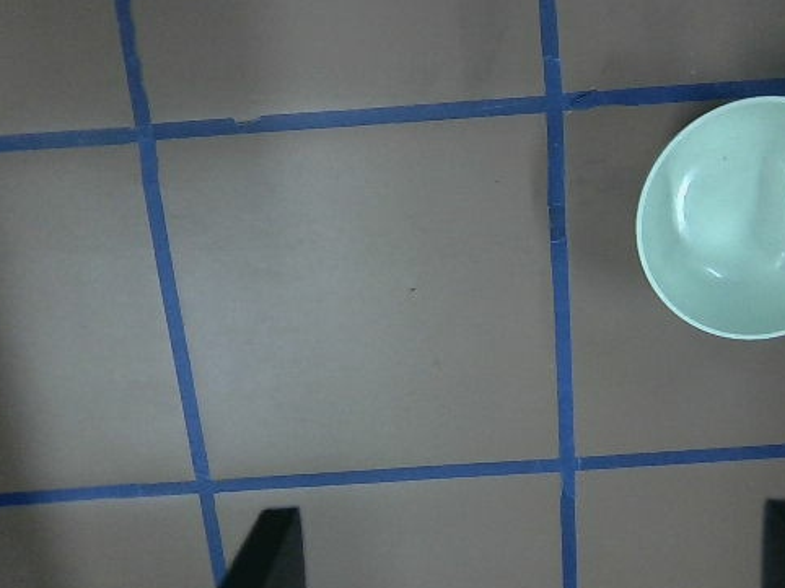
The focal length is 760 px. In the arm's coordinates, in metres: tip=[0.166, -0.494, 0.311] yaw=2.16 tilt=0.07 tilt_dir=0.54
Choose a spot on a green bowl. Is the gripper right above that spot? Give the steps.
Green bowl: at (759, 215)
Going straight down, the gripper lands at: (494, 247)
Error right in the picture ≈ 0.163 m
Error up in the picture ≈ 0.017 m
Picture right, in the arm's axes = (cos(yaw), sin(yaw)) = (cos(2.16), sin(2.16)) = (-0.556, 0.831)
Picture up, in the arm's axes = (-sin(yaw), cos(yaw)) = (-0.831, -0.556)
Move = error right × picture right + error up × picture up = 0.163 × (-0.556, 0.831) + 0.017 × (-0.831, -0.556) = (-0.105, 0.126) m
New position = tip + move = (0.166, -0.494) + (-0.105, 0.126) = (0.061, -0.368) m
Length of the move = √((-0.105)² + 0.126²) = 0.164 m
Lined up (within 0.02 m)? 0.164 ≥ 0.02, so no
